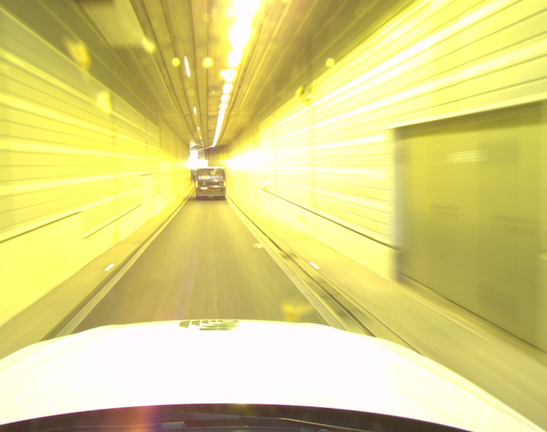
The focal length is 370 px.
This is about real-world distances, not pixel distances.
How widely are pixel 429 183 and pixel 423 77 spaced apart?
49.8 inches

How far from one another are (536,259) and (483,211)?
675mm

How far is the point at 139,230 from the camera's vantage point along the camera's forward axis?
10758 millimetres

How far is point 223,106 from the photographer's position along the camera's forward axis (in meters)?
15.6

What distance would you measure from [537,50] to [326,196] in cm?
535

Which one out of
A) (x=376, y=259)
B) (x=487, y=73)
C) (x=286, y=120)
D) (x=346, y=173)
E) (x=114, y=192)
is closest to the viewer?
(x=487, y=73)

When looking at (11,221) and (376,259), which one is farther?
(376,259)

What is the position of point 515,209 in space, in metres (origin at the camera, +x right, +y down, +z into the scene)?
(2.06, -0.09, 3.73)

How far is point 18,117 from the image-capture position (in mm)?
3842

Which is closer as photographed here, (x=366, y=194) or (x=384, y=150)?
(x=384, y=150)

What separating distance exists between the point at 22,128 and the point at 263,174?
43.7 ft

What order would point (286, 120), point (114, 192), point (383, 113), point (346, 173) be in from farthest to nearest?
point (286, 120), point (114, 192), point (346, 173), point (383, 113)

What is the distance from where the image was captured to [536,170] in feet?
11.4

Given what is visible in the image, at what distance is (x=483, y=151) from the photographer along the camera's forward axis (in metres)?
3.95

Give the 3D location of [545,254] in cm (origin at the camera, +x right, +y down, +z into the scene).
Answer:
(211, 28, 348)

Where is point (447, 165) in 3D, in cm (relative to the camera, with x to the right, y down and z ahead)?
(188, -59, 455)

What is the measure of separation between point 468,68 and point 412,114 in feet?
3.42

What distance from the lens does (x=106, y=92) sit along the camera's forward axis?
7.58 metres

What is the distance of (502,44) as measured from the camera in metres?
3.51

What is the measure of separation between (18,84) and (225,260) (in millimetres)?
4652

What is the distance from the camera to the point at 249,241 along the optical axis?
9266mm

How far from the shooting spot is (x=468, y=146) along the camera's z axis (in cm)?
424

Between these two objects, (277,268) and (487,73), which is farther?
(277,268)
